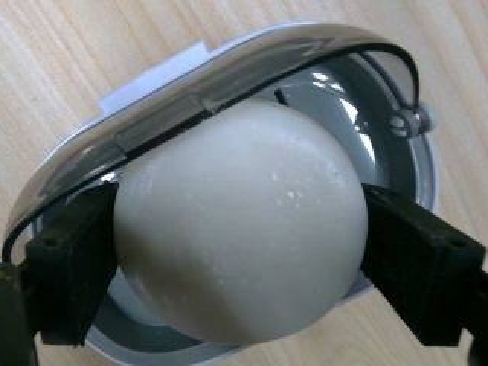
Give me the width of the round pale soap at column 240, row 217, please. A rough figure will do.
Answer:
6 centimetres
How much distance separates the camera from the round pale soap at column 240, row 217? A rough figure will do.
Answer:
8 centimetres
